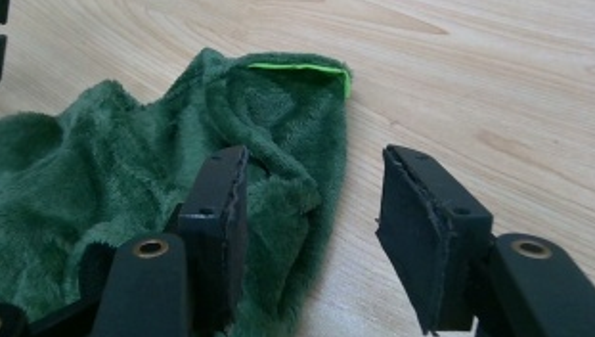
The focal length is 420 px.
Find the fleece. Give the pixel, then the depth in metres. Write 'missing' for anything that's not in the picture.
115,161, 0.173 meters
